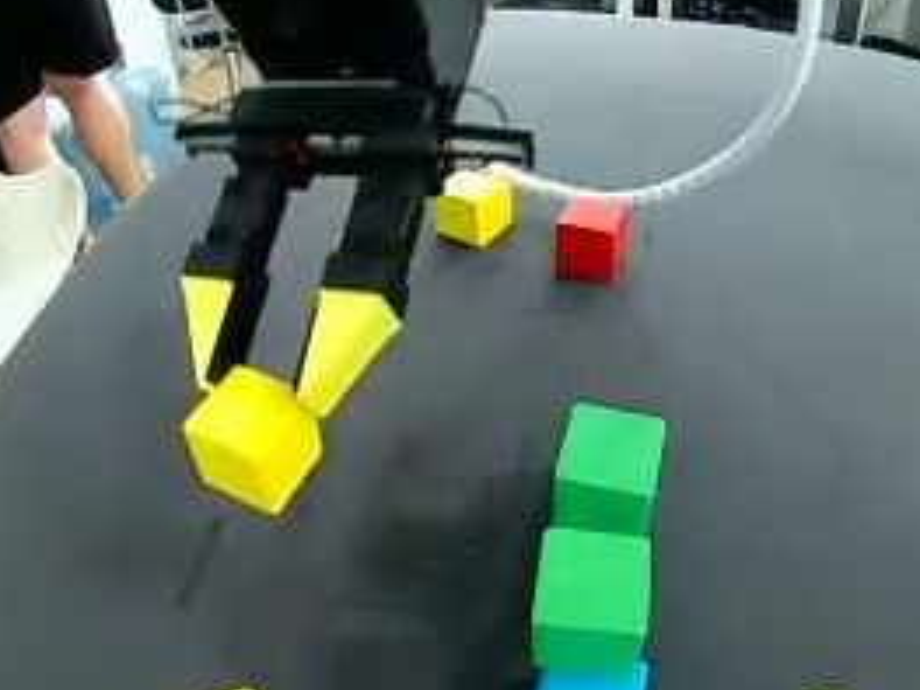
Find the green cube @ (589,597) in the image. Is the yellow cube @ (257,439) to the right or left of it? Left.
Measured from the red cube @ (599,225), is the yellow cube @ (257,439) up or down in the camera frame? Down.
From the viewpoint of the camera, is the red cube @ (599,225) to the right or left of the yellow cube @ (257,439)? Right.
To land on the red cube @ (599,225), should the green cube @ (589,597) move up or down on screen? Up.
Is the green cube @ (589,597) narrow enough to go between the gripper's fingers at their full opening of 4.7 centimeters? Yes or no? Yes.
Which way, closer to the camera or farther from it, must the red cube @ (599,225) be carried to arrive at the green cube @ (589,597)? Closer.
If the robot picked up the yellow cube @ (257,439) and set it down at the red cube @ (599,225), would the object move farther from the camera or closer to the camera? Farther.
